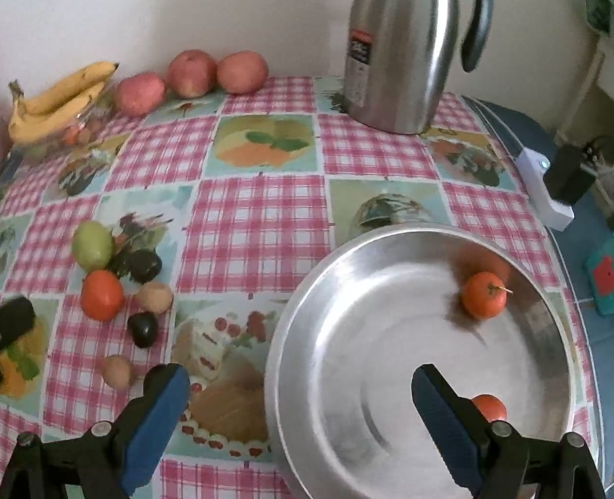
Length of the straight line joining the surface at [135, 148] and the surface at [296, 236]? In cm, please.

Roughly 24 cm.

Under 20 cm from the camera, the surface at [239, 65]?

No.

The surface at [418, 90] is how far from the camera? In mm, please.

I'd say 284 mm.

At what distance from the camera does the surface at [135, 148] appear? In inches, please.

That's 12 in.

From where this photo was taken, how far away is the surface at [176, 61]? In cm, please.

Close to 34 cm.

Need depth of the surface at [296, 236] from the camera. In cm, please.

Depth: 24 cm.

